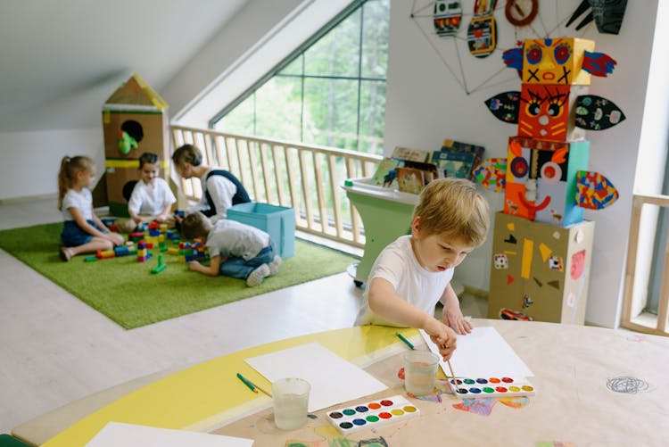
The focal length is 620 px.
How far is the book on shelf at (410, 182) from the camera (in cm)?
338.5
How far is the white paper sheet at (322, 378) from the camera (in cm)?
131.2
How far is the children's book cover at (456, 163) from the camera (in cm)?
342.4
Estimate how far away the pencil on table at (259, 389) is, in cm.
122.7
